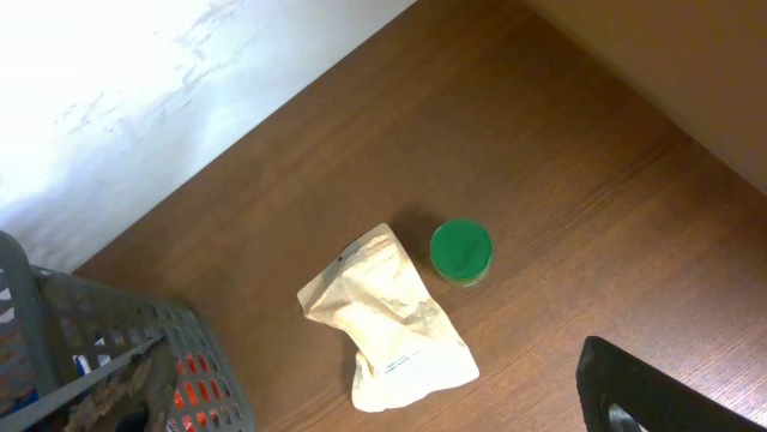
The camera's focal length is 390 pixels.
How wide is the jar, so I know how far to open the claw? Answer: 0.06 m
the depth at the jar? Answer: 0.41 m
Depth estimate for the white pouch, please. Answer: 0.45 m
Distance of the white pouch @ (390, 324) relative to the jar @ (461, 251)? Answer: 0.12 m
